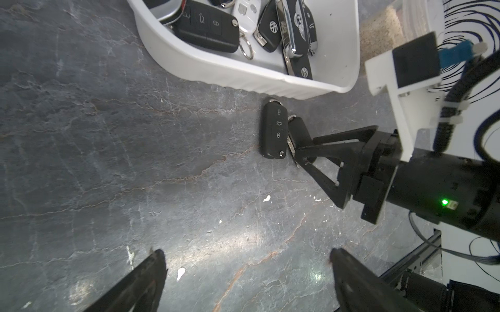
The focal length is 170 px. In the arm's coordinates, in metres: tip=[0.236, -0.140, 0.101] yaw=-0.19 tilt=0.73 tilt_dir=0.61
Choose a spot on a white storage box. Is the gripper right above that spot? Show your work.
White storage box: pixel (259, 75)
Spot straight below the gripper: (197, 213)
Gap right in the picture ≈ 0.029 m
Gap up in the picture ≈ 0.113 m
Picture right, in the arm's axes = (cos(yaw), sin(yaw)) = (cos(-0.19), sin(-0.19)) = (0.982, -0.189)
Picture up, in the arm's axes = (-sin(yaw), cos(yaw)) = (0.189, 0.982)
Move = gap right * picture right + gap up * picture up = 0.029 * (0.982, -0.189) + 0.113 * (0.189, 0.982) = (0.050, 0.105) m
New position = tip + move = (0.236, -0.140) + (0.050, 0.105) = (0.286, -0.035) m
Length of the move = sqrt(0.050^2 + 0.105^2) = 0.116 m
Lined up (within 0.02 m)? 0.116 >= 0.02, so no
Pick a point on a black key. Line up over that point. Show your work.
Black key: pixel (268, 34)
Spot straight below the gripper: (197, 213)
Gap right in the picture ≈ 0.077 m
Gap up in the picture ≈ 0.191 m
Picture right, in the arm's axes = (cos(yaw), sin(yaw)) = (cos(-0.19), sin(-0.19)) = (0.982, -0.189)
Picture up, in the arm's axes = (-sin(yaw), cos(yaw)) = (0.189, 0.982)
Move = gap right * picture right + gap up * picture up = 0.077 * (0.982, -0.189) + 0.191 * (0.189, 0.982) = (0.112, 0.173) m
New position = tip + move = (0.236, -0.140) + (0.112, 0.173) = (0.348, 0.033) m
Length of the move = sqrt(0.112^2 + 0.173^2) = 0.206 m
Lined up already (within 0.02 m)? 0.206 >= 0.02, so no
